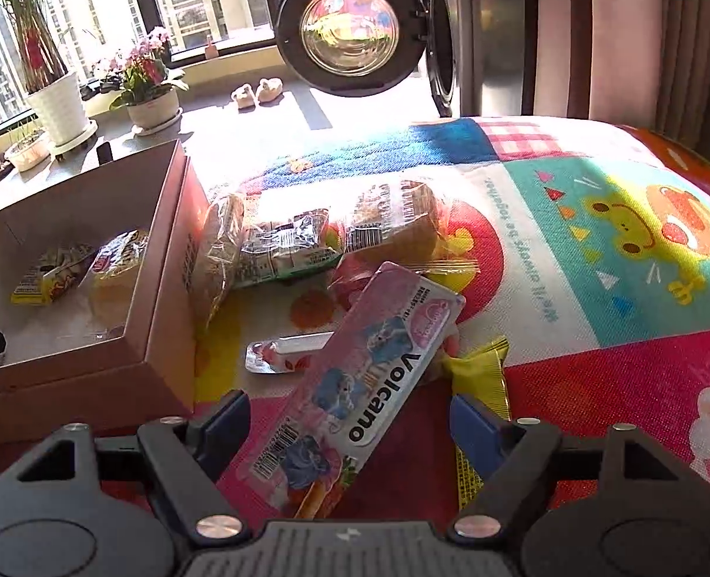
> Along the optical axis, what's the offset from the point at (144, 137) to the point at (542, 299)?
about -1.62m
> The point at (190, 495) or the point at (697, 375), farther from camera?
the point at (697, 375)
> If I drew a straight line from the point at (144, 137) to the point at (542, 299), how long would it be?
about 2.10m
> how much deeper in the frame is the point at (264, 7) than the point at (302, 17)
about 0.70m
